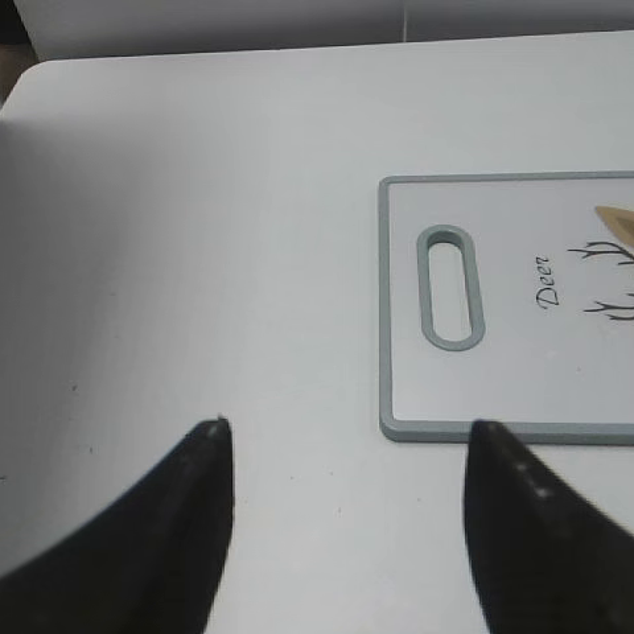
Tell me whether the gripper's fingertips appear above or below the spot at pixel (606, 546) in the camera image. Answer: above
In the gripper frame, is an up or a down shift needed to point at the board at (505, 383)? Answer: down
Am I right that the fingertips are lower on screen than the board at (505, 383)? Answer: yes
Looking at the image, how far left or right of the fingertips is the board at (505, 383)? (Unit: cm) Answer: 9.7 cm to the right
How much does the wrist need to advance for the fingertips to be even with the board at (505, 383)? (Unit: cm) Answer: 24.8 cm
